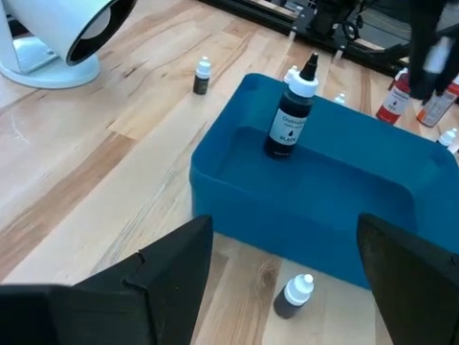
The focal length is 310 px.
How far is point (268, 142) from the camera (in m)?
0.366
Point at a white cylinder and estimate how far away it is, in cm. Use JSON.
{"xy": [73, 24], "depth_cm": 28.8}
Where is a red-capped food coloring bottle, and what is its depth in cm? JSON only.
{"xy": [389, 111], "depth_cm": 49.9}
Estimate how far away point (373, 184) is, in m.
0.389
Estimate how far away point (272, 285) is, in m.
0.256
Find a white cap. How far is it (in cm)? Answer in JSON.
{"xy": [300, 286], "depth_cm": 21.9}
